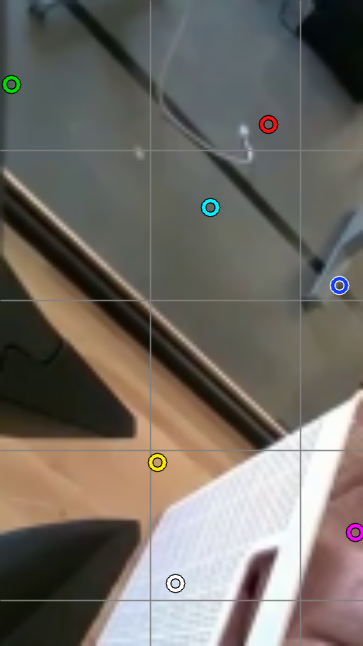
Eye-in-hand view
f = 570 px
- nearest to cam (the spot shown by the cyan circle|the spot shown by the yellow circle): the spot shown by the yellow circle
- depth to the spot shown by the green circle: 177 cm
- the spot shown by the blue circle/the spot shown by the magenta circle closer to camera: the spot shown by the magenta circle
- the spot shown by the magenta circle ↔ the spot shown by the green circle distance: 177 cm
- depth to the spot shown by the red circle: 251 cm
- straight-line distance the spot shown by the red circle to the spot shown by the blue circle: 75 cm
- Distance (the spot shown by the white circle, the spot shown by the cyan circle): 181 cm
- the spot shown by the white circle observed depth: 32 cm
